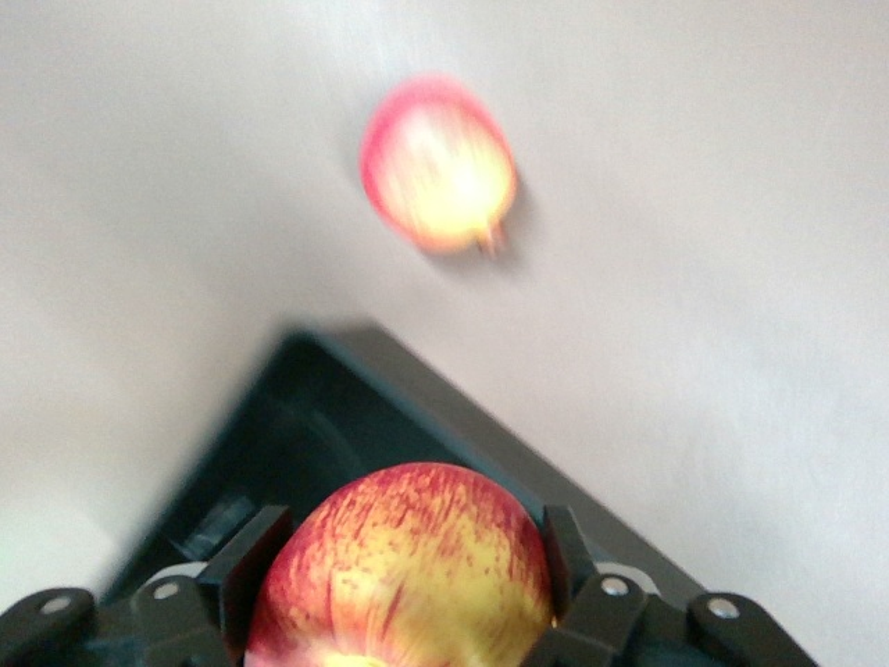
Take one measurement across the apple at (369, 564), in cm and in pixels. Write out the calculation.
True size ≈ 6.4 cm
Edge pixels: (272, 564), (546, 564)
Size in pixels = 546 - 272 = 274 px
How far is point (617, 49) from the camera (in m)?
0.29
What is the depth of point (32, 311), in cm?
36.8
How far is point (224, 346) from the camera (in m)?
0.35
